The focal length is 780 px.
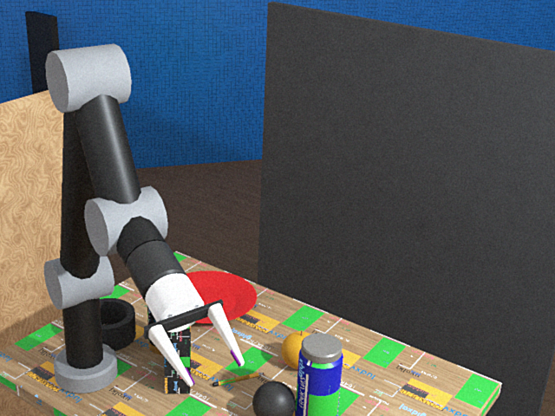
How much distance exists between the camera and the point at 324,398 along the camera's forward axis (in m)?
1.174

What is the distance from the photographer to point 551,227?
1537 millimetres

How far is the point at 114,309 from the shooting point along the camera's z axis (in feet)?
4.671

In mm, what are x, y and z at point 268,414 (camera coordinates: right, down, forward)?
(-14, 310, 1177)

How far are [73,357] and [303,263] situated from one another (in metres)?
0.795

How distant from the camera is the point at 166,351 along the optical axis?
2.918 ft

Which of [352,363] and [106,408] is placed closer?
[106,408]

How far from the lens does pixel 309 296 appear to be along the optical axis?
6.440ft

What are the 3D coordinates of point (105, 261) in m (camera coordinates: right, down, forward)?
(-0.266, 0.082, 1.208)

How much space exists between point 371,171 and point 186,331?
0.679m

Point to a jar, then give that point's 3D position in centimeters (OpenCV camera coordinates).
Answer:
[319, 375], at (6.2, 24.7, 115.5)

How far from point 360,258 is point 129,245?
3.068 ft

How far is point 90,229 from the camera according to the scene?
3.391 feet

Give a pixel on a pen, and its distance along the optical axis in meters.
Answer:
[237, 379], 1.299 meters

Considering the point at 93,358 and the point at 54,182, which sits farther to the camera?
the point at 54,182

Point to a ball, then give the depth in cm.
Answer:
[274, 399], 117.7 cm

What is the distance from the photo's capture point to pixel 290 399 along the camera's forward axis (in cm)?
118.8

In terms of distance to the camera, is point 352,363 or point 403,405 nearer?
point 403,405

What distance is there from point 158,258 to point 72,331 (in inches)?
13.80

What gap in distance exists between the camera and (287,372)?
4.371ft
